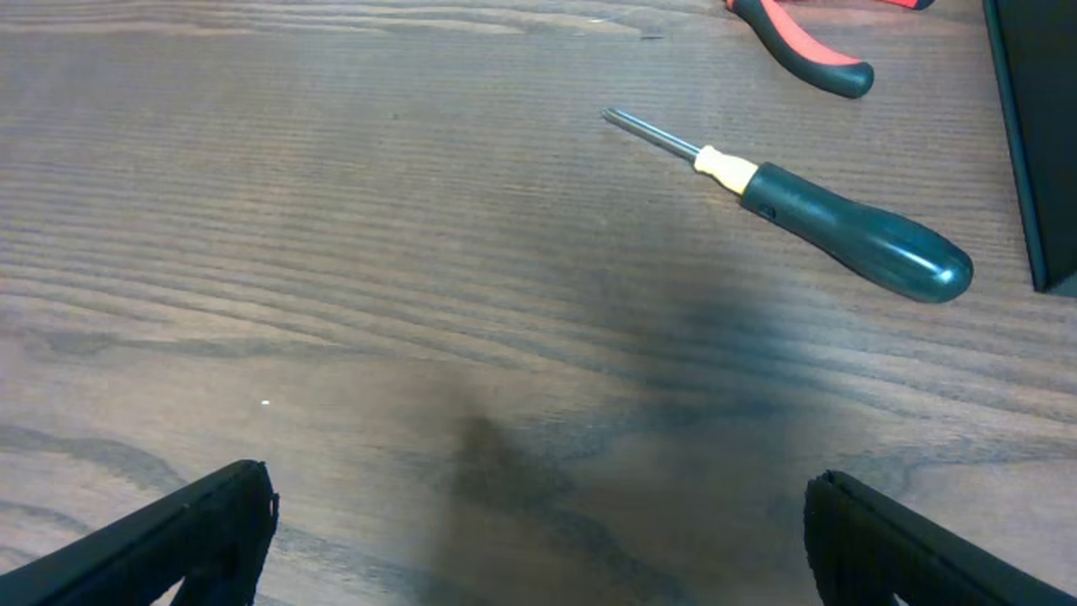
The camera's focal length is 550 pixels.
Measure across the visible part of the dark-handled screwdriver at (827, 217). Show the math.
Physical size: about 15.1 cm
Edges: (608, 108), (966, 287)
Apparent size = sqrt((966 - 608)^2 + (287 - 108)^2) = 400 px
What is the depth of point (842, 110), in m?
0.228
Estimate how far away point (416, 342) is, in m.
0.204
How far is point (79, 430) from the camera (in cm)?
20.6
